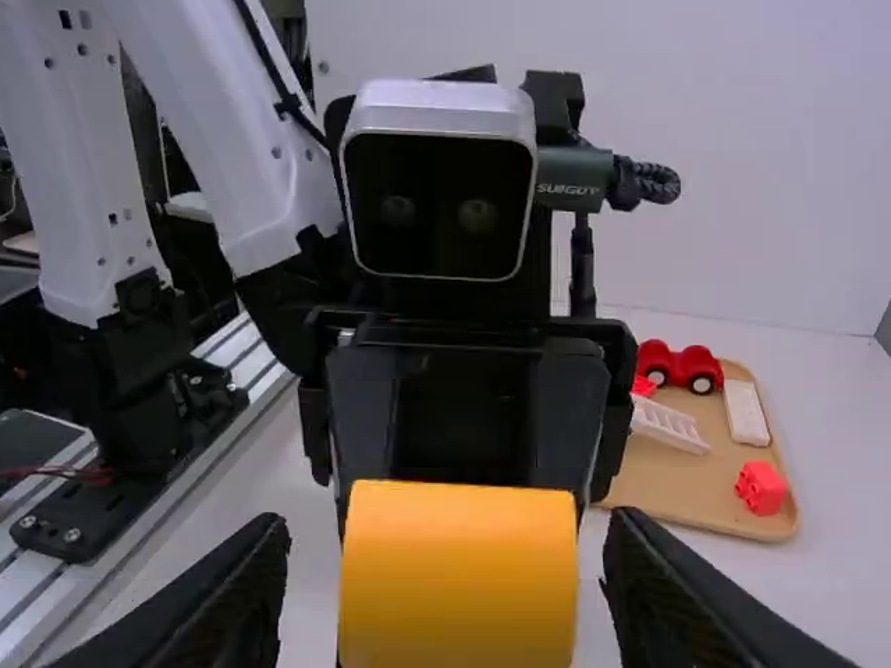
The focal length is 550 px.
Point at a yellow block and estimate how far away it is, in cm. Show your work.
Pixel: (462, 571)
Endpoints: (343, 574), (577, 574)
Size in pixels = 577 - 343 = 234 px
Actual size ≈ 3.0 cm
Depth = focal length * actual size / size in pixels = 550 * 3.0 / 234 = 7.1 cm
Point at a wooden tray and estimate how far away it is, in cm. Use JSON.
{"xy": [682, 487], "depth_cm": 48.2}
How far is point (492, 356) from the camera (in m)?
0.148
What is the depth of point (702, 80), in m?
0.629
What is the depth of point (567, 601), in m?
0.068
